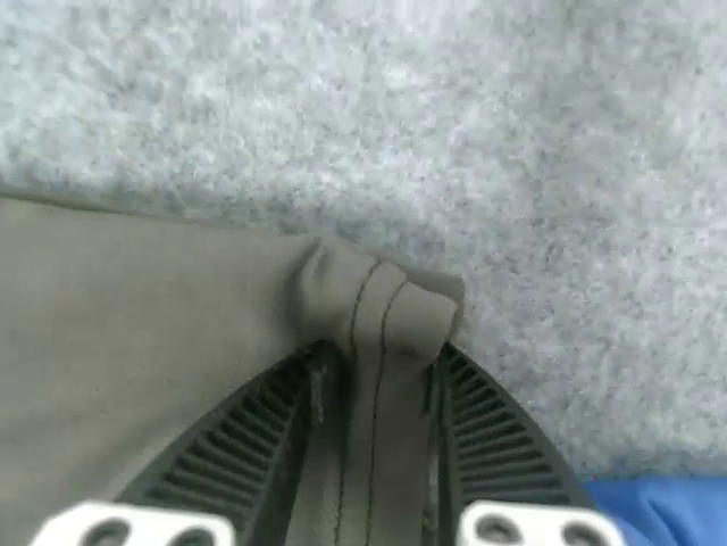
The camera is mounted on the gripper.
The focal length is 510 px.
> Estimate the distance between the camera and the spot at pixel (484, 333).
around 5.5 in
> Camera-to-spot at pixel (674, 504) range?
around 5.7 in
> What's the z-distance of the olive shirt seen at (148, 307) from the camera?
around 4.9 in
> The spot at pixel (674, 504) and the spot at pixel (594, 75): distance?
around 4.7 in
> How far is the spot at pixel (668, 439) from me, looking through this camera?
around 5.9 in
